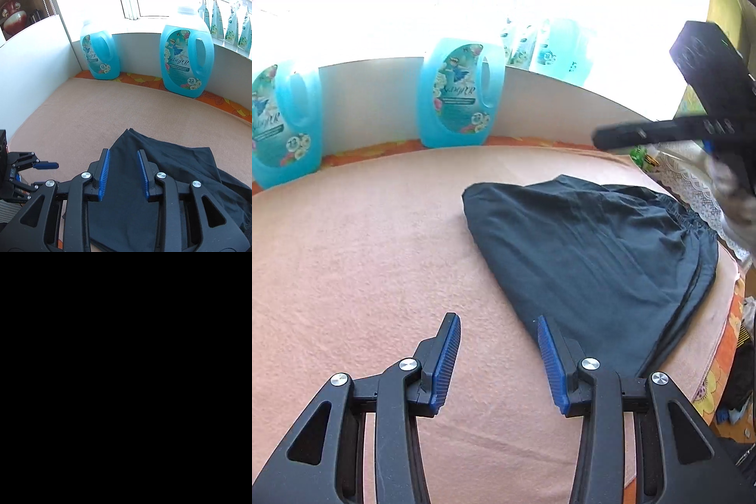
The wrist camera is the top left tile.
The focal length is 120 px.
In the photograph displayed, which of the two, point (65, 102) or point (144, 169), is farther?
point (65, 102)

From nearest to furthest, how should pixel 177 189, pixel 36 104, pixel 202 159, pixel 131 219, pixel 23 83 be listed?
pixel 177 189, pixel 131 219, pixel 202 159, pixel 23 83, pixel 36 104

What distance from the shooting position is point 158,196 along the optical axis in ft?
0.217

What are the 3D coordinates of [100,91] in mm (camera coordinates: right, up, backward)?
(-99, 133, -438)

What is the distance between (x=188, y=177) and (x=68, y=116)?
1.283 feet

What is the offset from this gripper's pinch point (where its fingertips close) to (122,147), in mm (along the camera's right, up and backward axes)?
(-4, -16, -132)

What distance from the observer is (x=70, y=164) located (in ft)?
0.888

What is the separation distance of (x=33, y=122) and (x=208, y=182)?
0.612m

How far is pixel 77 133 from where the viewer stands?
1.074 feet

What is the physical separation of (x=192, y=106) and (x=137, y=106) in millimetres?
174

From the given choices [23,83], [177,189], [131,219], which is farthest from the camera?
[23,83]

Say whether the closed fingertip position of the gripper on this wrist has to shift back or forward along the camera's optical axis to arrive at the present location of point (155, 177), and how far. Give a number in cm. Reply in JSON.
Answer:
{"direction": "back", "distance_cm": 5.2}

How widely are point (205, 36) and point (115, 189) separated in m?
0.397

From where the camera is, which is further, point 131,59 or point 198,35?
point 131,59

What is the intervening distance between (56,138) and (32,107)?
0.285 m

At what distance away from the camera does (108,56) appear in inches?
15.64

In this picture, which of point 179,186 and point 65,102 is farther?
point 65,102

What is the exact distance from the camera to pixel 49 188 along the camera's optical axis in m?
0.060

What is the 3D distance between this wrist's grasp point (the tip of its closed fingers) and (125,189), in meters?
0.123

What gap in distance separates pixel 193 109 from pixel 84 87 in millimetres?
432

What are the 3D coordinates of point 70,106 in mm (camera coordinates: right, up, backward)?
(-210, 76, -417)

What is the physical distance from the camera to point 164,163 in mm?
221

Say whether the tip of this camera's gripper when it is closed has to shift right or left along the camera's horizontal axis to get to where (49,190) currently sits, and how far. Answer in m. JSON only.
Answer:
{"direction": "left", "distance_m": 0.045}

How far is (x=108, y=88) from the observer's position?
1.435ft

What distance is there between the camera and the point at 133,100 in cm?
37.2

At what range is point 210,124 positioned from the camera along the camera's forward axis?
10.84 inches

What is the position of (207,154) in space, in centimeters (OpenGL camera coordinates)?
(18.0, -6.3, -21.6)
